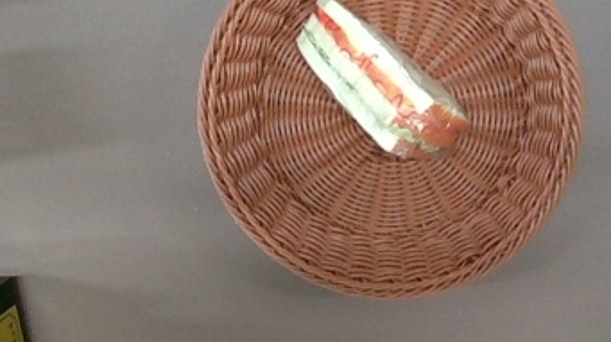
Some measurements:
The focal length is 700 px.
Prompt: If the ratio of the length of the sandwich to the length of the round reddish-brown basket at (266, 194) were reported as greater than 1, would that be an error?
Response: Yes

Prompt: Suppose a drawer is sized exactly for the sandwich. Could the round reddish-brown basket at (266, 194) go in it?
Response: No

